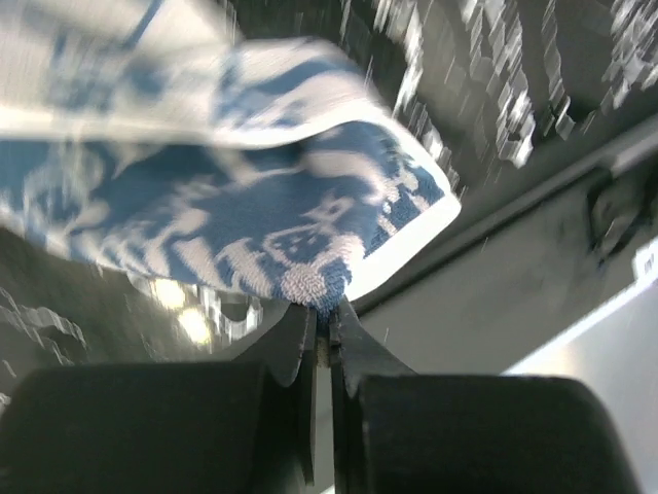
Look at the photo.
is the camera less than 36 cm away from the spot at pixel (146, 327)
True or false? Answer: true
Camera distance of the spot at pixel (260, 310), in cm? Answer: 24.3
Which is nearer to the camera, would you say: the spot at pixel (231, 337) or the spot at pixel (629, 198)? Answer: spot at pixel (231, 337)
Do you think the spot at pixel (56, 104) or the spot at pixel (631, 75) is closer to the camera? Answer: spot at pixel (56, 104)
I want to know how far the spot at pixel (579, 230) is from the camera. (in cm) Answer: 30.1
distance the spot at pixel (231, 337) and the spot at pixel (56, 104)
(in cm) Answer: 14.8
